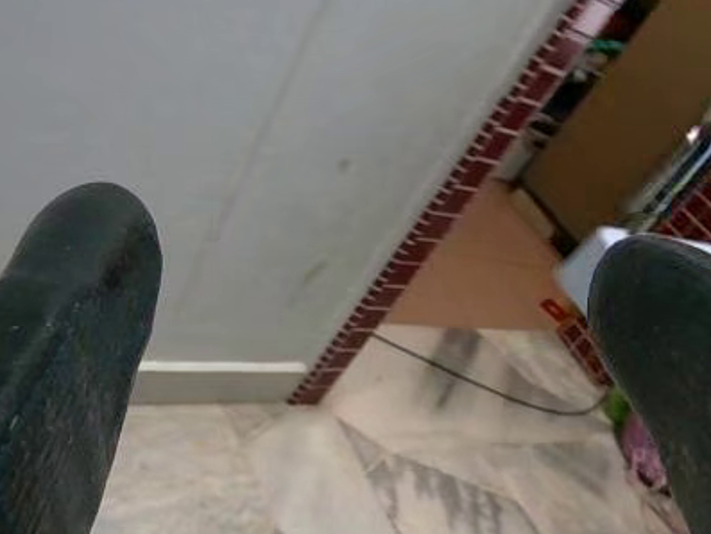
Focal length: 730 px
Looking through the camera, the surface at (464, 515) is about 1257 mm away.
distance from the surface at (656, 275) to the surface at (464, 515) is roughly 1244 mm
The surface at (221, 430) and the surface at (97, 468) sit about 1088 mm from each other.
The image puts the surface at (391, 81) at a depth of 881 mm.
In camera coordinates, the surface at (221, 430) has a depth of 1126 mm.
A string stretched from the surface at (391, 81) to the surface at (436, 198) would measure 200 mm.
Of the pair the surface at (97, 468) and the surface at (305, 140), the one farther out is the surface at (305, 140).
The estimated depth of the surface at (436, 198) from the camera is 1015 mm.
